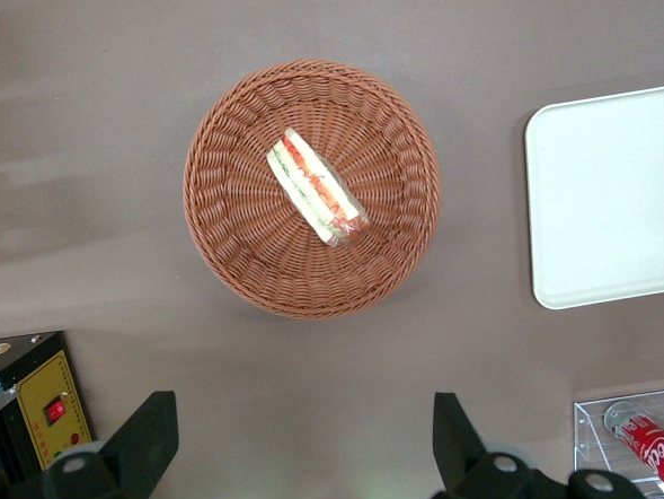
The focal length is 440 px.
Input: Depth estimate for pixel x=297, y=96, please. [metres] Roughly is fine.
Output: 0.51 metres
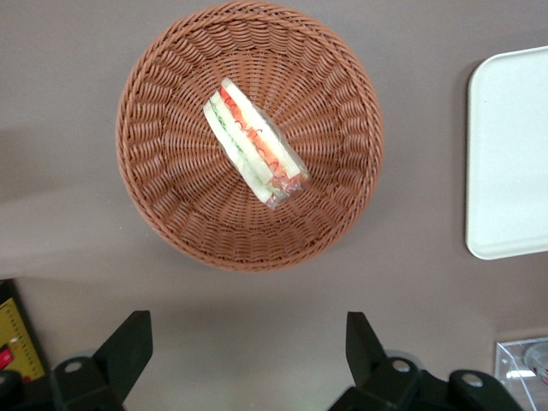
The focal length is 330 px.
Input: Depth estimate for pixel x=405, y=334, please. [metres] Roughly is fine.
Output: 0.51 metres
